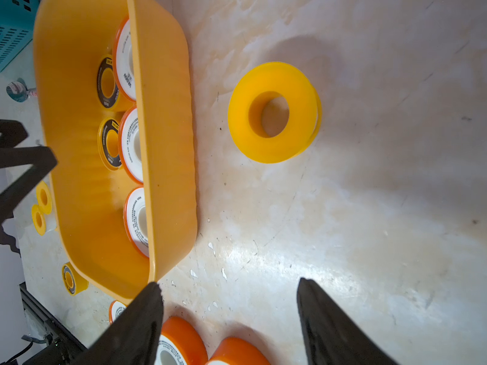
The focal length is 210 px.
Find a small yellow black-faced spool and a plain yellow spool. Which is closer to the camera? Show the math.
Small yellow black-faced spool: pixel (75, 283), depth ≈ 34.6 cm
Plain yellow spool: pixel (274, 80), depth ≈ 12.6 cm
Comparison: 12.6 < 34.6
Closer: plain yellow spool
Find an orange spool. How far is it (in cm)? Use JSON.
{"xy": [236, 351], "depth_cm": 18.6}
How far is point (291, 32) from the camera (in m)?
0.141
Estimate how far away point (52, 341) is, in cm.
45.8
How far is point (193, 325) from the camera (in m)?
0.232
